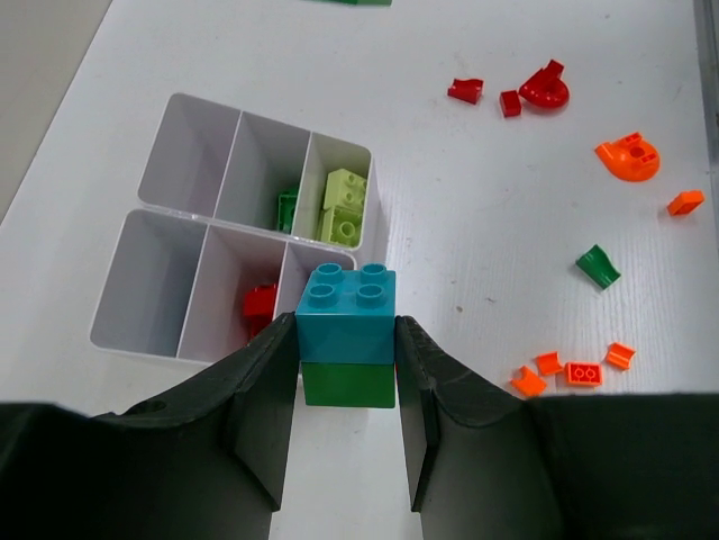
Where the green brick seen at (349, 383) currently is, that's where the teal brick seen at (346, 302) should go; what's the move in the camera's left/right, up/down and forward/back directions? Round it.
Right: 0.00 m, down: 0.03 m, forward: 0.01 m
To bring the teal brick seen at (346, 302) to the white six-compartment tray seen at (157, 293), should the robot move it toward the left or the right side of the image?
Left
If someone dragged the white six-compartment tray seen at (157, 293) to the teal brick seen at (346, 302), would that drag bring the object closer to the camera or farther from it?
Closer
